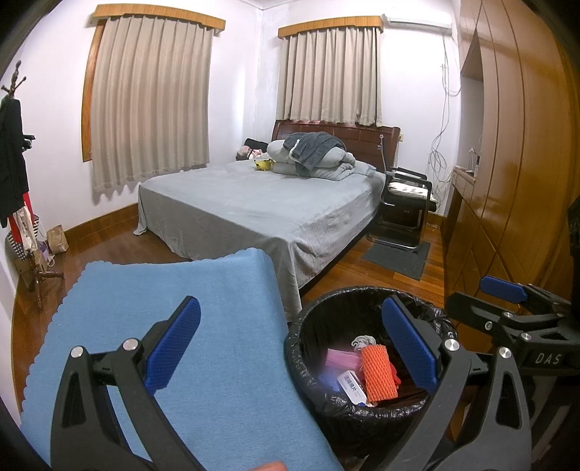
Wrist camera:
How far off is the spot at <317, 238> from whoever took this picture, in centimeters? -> Looks like 111.0 centimeters.
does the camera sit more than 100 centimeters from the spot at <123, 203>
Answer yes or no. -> yes
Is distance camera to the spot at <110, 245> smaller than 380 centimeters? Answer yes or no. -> yes
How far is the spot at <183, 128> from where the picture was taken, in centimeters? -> Looks like 225.7 centimeters.
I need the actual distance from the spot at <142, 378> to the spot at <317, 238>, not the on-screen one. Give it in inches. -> Best guess: 42.4 inches.
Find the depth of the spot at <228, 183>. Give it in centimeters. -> Close to 161.4 centimeters.
